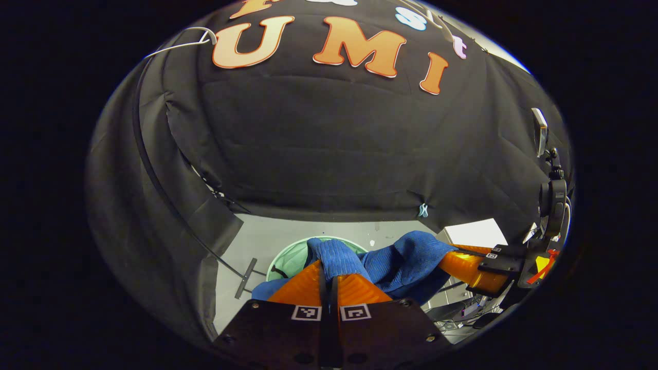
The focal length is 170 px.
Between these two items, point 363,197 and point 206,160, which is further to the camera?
point 363,197

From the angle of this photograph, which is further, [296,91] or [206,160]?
[206,160]

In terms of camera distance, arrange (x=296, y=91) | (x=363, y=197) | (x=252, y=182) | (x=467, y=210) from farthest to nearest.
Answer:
(x=467, y=210)
(x=363, y=197)
(x=252, y=182)
(x=296, y=91)

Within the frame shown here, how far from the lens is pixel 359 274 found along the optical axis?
0.406 feet

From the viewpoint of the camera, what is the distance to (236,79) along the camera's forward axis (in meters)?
0.407

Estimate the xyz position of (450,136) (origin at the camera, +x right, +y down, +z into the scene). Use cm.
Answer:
(72.4, -34.6, 72.8)

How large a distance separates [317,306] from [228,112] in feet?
2.417

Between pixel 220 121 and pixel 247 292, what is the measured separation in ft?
3.218

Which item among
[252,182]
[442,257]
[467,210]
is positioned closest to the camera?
[442,257]

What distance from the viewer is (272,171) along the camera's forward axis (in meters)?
0.788

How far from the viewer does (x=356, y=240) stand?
1.057 meters

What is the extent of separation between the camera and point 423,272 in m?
0.149

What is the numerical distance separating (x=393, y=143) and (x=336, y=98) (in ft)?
1.225

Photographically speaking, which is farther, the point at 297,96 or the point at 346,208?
the point at 346,208

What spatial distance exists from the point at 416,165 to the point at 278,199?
2.782 feet

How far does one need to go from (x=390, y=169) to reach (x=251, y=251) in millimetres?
994

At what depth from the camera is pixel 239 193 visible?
0.881 meters

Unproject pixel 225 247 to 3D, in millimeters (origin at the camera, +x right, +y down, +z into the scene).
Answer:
(-668, 441, 855)

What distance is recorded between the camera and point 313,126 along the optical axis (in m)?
0.628

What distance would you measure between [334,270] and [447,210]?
5.189ft

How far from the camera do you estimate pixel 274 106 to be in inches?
21.19

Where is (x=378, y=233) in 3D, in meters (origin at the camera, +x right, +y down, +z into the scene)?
(0.369, 0.377, 1.126)

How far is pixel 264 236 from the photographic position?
97.4 cm
